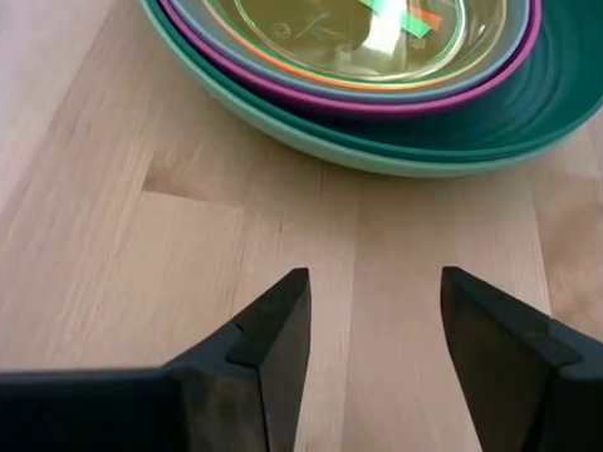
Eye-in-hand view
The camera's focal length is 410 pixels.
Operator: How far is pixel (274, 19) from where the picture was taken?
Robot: approx. 19.6 cm
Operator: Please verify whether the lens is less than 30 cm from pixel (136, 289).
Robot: yes
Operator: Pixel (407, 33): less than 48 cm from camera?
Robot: yes
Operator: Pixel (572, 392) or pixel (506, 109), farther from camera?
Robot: pixel (506, 109)
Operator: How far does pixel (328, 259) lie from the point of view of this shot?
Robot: approx. 17.3 cm
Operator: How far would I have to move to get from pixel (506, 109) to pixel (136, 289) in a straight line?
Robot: approx. 19.4 cm
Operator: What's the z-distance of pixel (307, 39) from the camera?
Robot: approx. 19.5 cm
